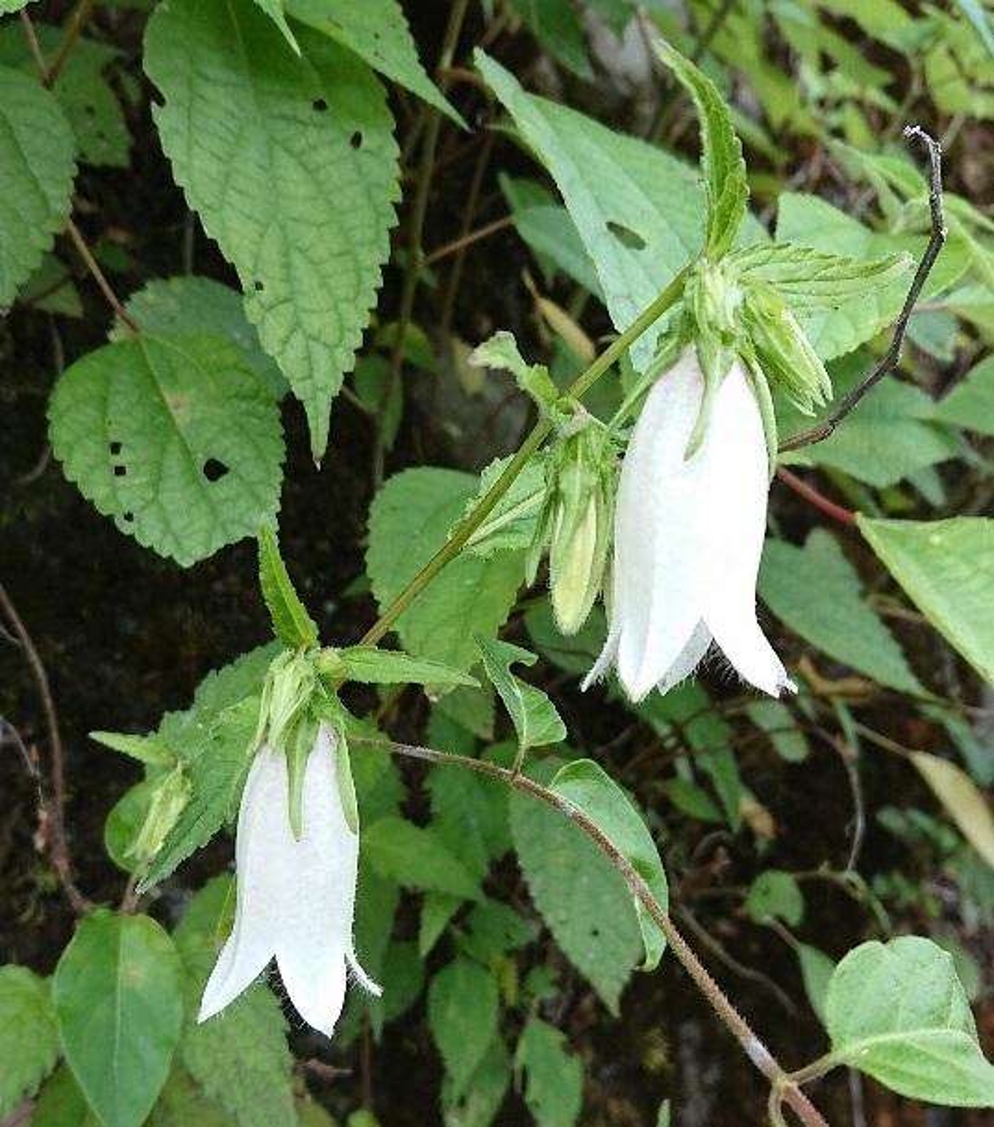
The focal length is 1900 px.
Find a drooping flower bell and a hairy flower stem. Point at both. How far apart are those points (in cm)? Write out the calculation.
Drooping flower bell: pixel (293, 863), depth ~ 26.0 cm
Hairy flower stem: pixel (519, 463), depth ~ 26.5 cm
Difference in the image plane ~ 6.3 cm
Depth difference = 26.5 - 26.0 = 0.5 cm
Straight-line distance = sqrt(difference in the image plane**2 + depth difference**2) = sqrt(6.3**2 + 0.5**2) = 6.3 cm
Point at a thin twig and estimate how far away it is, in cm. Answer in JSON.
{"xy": [906, 308], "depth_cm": 28.2}
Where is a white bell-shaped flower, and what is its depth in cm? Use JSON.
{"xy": [691, 537], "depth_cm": 24.7}
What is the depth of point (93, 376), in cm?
34.4
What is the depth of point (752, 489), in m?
0.249
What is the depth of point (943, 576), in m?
0.342
